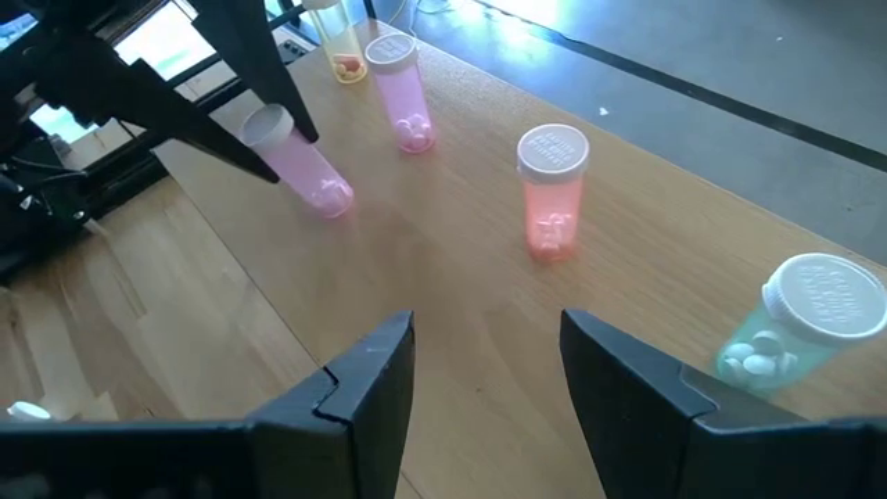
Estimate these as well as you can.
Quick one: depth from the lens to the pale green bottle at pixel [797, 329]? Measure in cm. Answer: I'd say 12.0 cm.
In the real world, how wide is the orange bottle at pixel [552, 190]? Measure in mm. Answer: Just about 24 mm.
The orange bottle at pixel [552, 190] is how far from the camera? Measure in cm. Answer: Around 17.1 cm.
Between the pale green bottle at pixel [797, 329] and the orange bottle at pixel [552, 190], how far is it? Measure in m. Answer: Roughly 0.087 m in a straight line.
